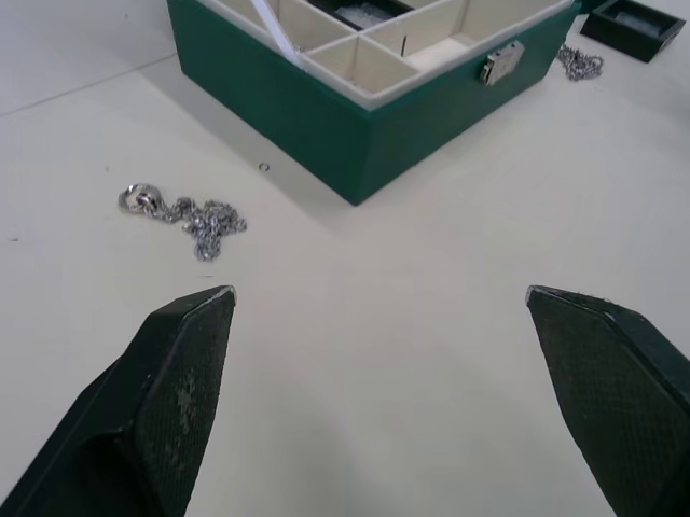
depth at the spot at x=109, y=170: 8.8 inches.
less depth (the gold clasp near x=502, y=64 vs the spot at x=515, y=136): The gold clasp near x=502, y=64.
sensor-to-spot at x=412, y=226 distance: 9.0 inches.
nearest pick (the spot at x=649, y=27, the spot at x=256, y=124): The spot at x=256, y=124.
